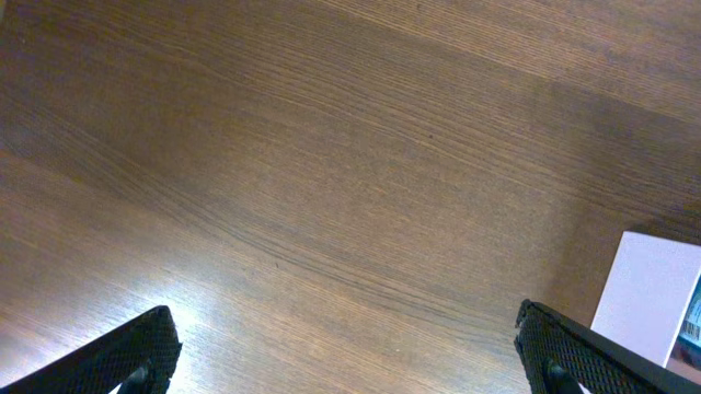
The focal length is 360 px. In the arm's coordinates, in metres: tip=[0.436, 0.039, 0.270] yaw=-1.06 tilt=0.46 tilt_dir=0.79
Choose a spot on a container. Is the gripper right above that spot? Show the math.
Container: at (656, 298)
Going straight down, the gripper lands at: (386, 225)
Error right in the picture ≈ 0.215 m
Error up in the picture ≈ -0.046 m
Picture right, in the arm's axes = (cos(yaw), sin(yaw)) = (cos(-1.06), sin(-1.06)) = (0.489, -0.872)
Picture up, in the arm's axes = (-sin(yaw), cos(yaw)) = (0.872, 0.489)
Move = error right * picture right + error up * picture up = 0.215 * (0.489, -0.872) + (-0.046) * (0.872, 0.489) = (0.065, -0.210) m
Goal = tip + move = (0.436, 0.039) + (0.065, -0.210) = (0.501, -0.171) m
Distance to move = sqrt(0.065^2 + (-0.210)^2) = 0.220 m
Lined up (within 0.02 m)? 0.220 >= 0.02, so no
